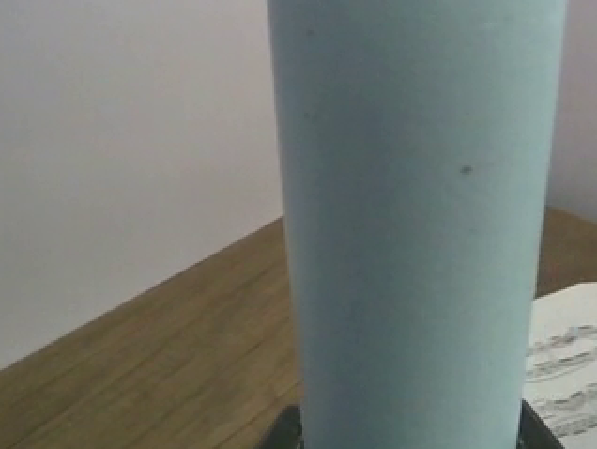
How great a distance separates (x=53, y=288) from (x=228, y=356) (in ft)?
0.437

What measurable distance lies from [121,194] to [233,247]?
12.8 centimetres

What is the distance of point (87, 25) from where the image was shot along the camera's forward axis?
0.498 m

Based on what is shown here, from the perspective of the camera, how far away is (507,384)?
0.196 ft

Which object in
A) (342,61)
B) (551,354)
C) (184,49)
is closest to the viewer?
(342,61)

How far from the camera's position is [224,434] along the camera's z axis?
0.477 meters

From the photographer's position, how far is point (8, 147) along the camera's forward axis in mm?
492

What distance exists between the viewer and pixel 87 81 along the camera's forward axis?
1.682 ft

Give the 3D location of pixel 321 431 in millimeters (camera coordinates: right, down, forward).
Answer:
(2, 18, 65)

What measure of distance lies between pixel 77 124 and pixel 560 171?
0.465 metres

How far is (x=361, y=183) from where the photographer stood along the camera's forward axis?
0.049m

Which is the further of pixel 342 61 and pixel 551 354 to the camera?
pixel 551 354

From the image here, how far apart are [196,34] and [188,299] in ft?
0.672

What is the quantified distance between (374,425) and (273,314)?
51.9 cm

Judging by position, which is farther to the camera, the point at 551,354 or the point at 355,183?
the point at 551,354

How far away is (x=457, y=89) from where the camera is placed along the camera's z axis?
0.148 ft

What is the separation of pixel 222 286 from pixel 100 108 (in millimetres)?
173

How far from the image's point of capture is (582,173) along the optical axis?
707 millimetres

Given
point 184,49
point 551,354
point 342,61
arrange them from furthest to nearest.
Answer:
point 184,49
point 551,354
point 342,61

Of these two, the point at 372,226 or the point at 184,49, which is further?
the point at 184,49

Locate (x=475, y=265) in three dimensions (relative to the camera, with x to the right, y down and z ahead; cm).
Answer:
(1.3, 0.3, 5.2)

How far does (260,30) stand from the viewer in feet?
1.966

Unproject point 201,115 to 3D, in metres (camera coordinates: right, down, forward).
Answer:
(-0.074, -0.086, 0.589)
